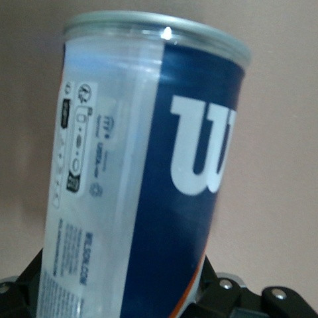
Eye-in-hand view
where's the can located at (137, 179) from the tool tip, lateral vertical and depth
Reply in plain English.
The arm brings its fingertips to the can located at (137, 179) by translating the gripper 1.0 cm to the right, 6.3 cm up and 7.6 cm back.

